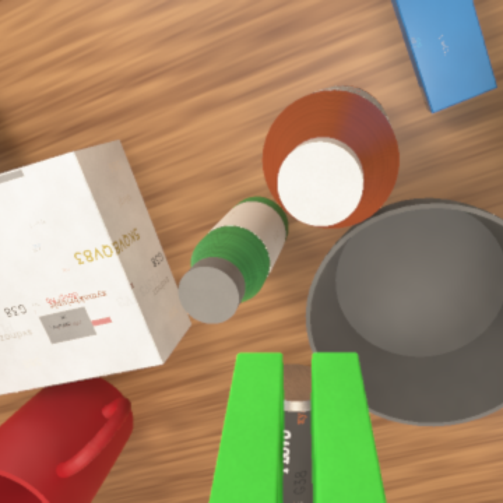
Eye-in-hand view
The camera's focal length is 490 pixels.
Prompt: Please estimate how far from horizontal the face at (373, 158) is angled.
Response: 60°

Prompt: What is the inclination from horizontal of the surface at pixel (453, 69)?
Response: 0°

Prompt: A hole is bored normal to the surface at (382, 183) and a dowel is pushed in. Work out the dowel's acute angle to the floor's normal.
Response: 60°

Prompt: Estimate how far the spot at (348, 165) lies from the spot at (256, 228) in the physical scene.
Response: 11.7 cm

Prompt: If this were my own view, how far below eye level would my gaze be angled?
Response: 66°

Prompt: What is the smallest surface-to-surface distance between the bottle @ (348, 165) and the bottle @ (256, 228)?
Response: 3.3 cm

